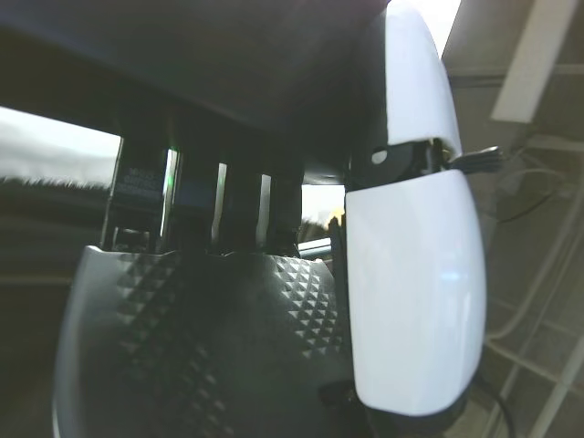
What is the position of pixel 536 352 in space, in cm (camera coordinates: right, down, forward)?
(139.6, 66.6, 176.3)

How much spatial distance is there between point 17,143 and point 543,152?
2191 millimetres

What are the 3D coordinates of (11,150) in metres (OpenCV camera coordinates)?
(-0.310, -0.097, 0.312)

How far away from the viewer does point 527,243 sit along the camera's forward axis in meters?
1.825

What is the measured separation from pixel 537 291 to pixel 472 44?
60.35 inches

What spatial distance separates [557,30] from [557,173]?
2.367 feet

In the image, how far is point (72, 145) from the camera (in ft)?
1.149

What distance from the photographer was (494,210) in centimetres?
192.7

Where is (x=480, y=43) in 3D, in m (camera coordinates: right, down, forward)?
(1.050, -1.160, 1.735)

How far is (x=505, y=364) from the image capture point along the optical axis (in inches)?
72.20

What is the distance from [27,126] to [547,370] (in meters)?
2.379

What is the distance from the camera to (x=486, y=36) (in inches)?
67.10

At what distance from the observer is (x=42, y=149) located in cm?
33.2

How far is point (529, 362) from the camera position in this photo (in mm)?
1769

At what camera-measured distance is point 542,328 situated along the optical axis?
1761mm

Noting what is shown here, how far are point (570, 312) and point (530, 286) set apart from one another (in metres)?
0.238

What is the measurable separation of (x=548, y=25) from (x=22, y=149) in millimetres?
2040

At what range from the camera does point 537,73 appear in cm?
142.8
